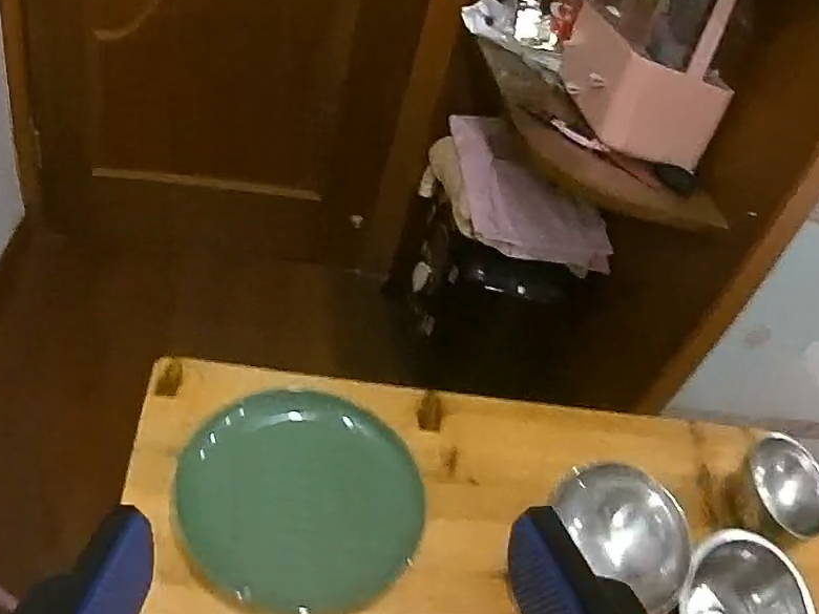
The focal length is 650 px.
Operator: what sideways direction should the large deep steel bowl near [628, 524] move in to be centred in the image horizontally?
Robot: Left
Operator: In the picture, would the green plate near [301, 501] be moved right or left to get to the large deep steel bowl near [628, 524]?
Robot: Right
Operator: Does the green plate near [301, 501] exceed the width that fits between gripper fingers opened to 30 centimeters?
Robot: No
